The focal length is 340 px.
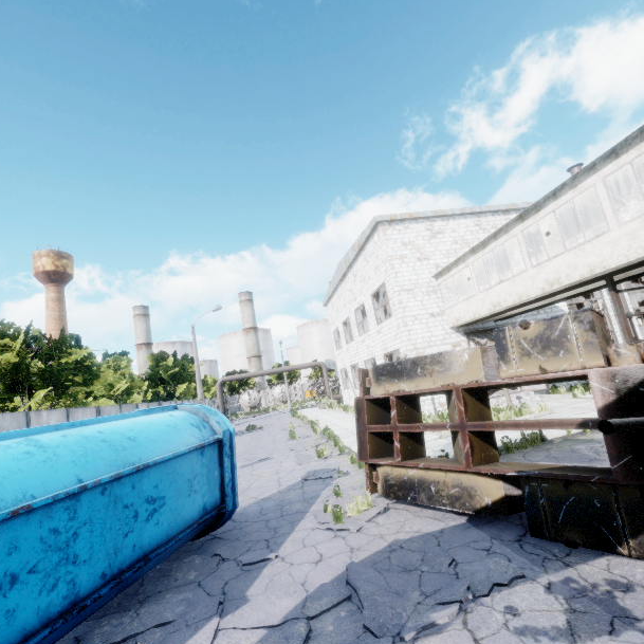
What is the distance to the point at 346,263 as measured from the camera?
26.0m

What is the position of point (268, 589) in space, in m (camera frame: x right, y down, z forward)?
(-0.76, 3.81, 4.75)

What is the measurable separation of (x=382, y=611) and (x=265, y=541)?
124 inches

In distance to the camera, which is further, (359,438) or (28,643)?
(359,438)

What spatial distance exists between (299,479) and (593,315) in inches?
338

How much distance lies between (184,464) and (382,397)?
4.03 meters

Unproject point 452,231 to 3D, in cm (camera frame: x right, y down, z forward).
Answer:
(765, -531, 1989)

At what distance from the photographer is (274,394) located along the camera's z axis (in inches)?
2509

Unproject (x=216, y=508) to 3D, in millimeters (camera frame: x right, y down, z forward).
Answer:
(-2083, 3688, 6647)

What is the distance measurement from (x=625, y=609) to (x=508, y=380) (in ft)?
9.04

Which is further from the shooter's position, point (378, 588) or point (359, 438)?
point (359, 438)

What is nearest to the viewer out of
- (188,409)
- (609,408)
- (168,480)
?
(609,408)

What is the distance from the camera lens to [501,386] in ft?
19.1

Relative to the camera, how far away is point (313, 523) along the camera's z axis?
6.75 metres

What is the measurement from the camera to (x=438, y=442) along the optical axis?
1182 cm

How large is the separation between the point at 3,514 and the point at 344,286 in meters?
26.3

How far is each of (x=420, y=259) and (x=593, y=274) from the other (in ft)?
31.1

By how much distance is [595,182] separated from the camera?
9913mm

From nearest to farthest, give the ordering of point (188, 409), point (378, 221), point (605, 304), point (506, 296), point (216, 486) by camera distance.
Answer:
point (216, 486) < point (188, 409) < point (506, 296) < point (378, 221) < point (605, 304)

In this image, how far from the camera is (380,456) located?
7410 mm

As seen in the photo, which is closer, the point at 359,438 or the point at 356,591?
the point at 356,591

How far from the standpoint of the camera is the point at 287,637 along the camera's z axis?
3.71 meters

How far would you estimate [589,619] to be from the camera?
10.7 ft
